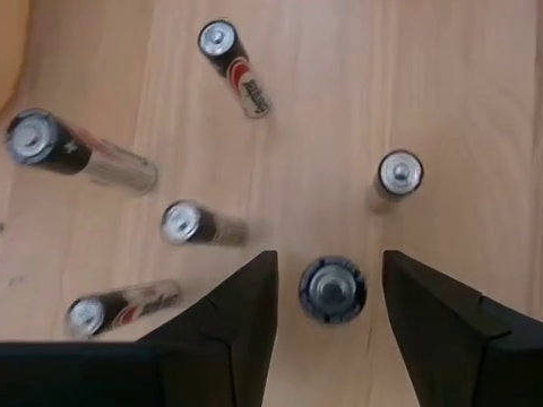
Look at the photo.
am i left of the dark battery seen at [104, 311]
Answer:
No
